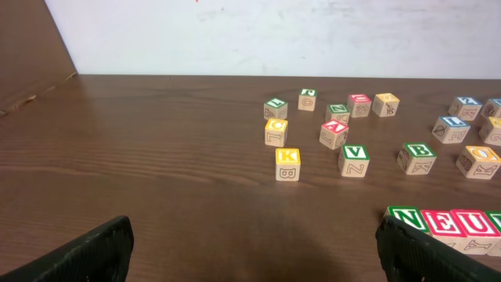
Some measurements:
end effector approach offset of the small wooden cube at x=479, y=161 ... 193 mm
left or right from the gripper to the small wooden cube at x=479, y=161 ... right
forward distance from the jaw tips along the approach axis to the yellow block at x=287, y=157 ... 209 mm
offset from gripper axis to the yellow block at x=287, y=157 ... right 44 mm and down 87 mm
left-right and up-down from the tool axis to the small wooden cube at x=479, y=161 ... right 276 mm and down 85 mm
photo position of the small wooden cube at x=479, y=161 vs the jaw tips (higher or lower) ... higher
